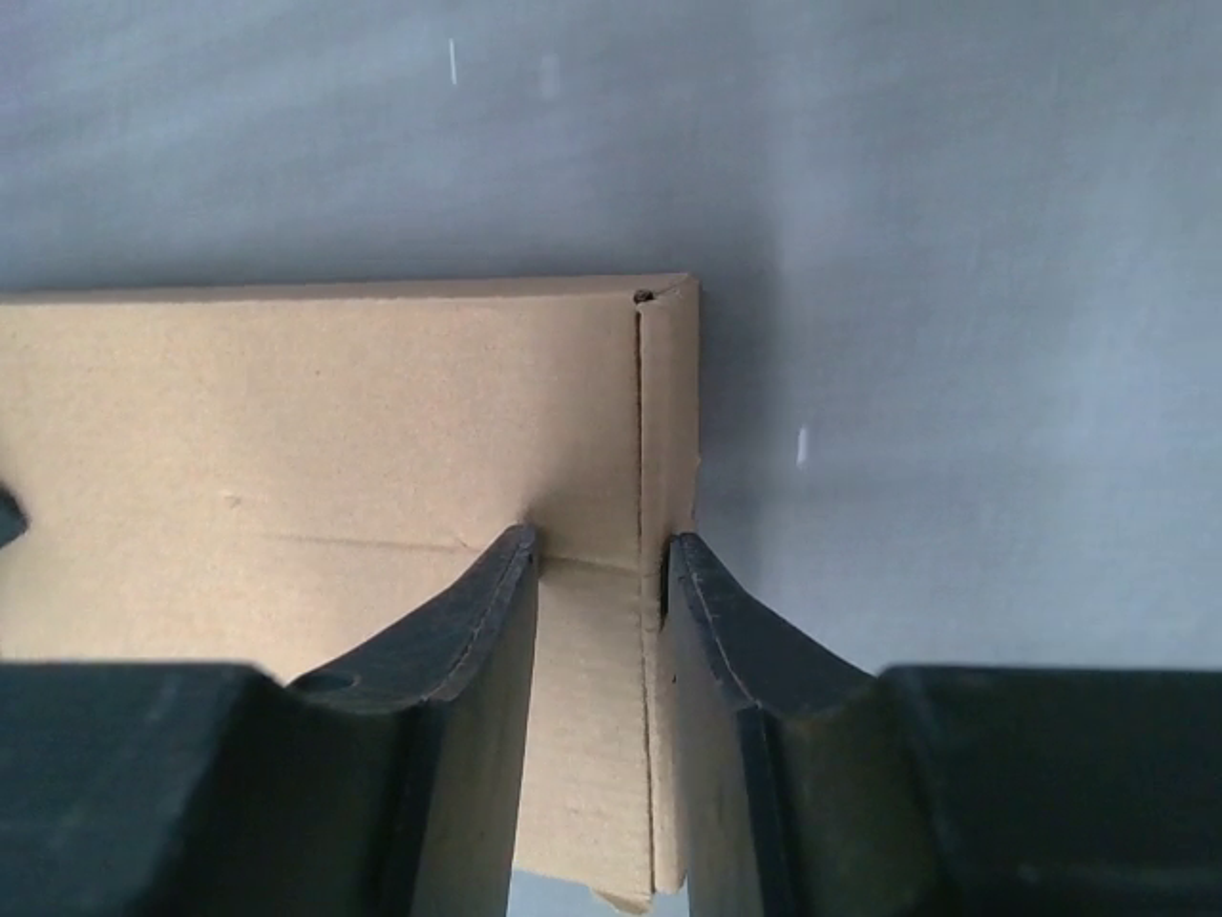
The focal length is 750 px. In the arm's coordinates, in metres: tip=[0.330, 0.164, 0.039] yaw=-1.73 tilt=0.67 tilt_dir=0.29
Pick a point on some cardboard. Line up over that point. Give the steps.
Cardboard: at (252, 472)
Going straight down, the gripper lands at: (600, 548)
Gap right in the image: about -0.078 m
Gap up in the image: about 0.010 m
Image right, in the arm's axes = (cos(yaw), sin(yaw)) = (cos(-1.73), sin(-1.73)) = (-0.159, -0.987)
Image up, in the arm's axes = (-sin(yaw), cos(yaw)) = (0.987, -0.159)
Move = gap right * image right + gap up * image up = -0.078 * (-0.159, -0.987) + 0.010 * (0.987, -0.159) = (0.022, 0.075) m
New position = tip + move = (0.330, 0.164) + (0.022, 0.075) = (0.352, 0.239) m
Distance to move = sqrt(0.022^2 + 0.075^2) = 0.078 m
Lined up to begin with (within 0.02 m)? 0.078 >= 0.02, so no
